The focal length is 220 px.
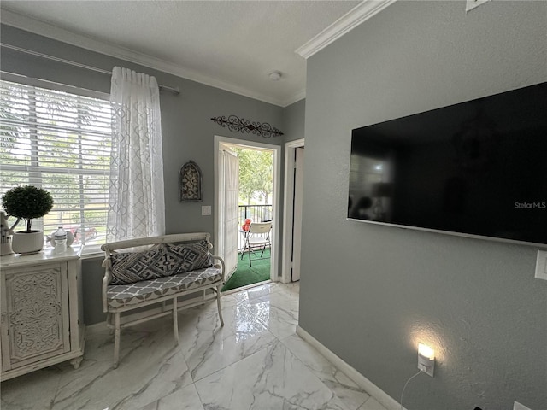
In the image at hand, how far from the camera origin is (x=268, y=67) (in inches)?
90.2

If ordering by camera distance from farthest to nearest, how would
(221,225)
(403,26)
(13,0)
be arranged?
(221,225)
(13,0)
(403,26)

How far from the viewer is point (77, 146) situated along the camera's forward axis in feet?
6.52

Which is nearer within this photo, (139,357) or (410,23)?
(410,23)

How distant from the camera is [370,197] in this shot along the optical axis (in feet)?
4.68

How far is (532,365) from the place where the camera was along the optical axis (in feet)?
2.98

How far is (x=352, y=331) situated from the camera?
5.38ft

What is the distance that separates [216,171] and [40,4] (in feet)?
5.97

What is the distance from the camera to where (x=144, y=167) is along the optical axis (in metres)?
2.15

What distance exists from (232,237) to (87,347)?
1954mm

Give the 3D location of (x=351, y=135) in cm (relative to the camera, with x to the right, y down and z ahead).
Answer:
(57, -51, 158)

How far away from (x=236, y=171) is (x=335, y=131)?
2.18 metres

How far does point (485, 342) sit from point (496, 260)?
40 cm

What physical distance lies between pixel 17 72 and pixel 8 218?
119 cm

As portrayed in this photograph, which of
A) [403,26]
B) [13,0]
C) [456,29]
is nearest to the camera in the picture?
[456,29]

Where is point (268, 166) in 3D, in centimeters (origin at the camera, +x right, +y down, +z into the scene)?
(-17, -134, 766)

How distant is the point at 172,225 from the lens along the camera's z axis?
8.05ft

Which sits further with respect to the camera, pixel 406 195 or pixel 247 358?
pixel 247 358

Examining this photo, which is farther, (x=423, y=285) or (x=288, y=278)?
(x=288, y=278)

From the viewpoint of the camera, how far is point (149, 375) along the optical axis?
5.32ft

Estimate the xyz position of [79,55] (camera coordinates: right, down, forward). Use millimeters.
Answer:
(-1729, -1332, 1945)

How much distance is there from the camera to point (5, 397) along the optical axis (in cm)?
142

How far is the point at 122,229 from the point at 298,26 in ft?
7.73
